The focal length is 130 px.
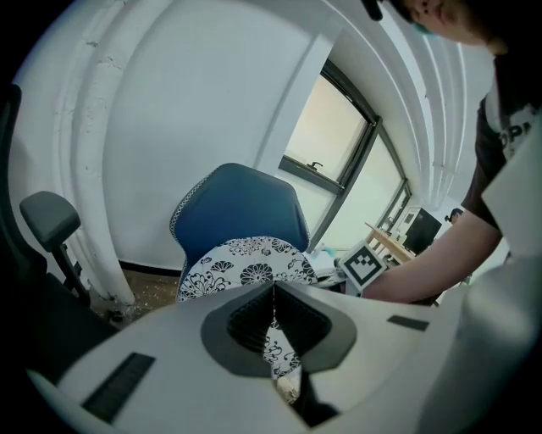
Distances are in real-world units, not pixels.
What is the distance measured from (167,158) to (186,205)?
0.956 ft

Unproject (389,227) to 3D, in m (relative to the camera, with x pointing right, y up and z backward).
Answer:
(2.612, -0.223, -2.241)

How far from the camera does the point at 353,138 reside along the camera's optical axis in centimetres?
98.8

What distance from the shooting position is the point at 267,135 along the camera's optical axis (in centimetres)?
48.4

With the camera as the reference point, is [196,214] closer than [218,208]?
Yes

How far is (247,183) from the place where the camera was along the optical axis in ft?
1.28

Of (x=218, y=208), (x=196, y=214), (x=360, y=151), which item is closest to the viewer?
(x=196, y=214)

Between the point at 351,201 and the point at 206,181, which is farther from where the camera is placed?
the point at 351,201

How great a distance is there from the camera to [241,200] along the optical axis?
388 mm

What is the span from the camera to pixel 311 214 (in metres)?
1.26

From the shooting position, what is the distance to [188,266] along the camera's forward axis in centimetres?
41.0

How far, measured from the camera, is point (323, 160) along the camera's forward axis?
1026 mm

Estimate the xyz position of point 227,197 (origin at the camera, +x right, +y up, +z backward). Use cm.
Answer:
(-13.1, 6.1, -36.8)

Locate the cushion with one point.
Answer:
(246, 264)

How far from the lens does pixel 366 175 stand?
4.105ft

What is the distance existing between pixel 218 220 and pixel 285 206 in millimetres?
232

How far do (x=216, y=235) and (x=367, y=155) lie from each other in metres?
1.45

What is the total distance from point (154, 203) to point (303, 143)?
1025 mm
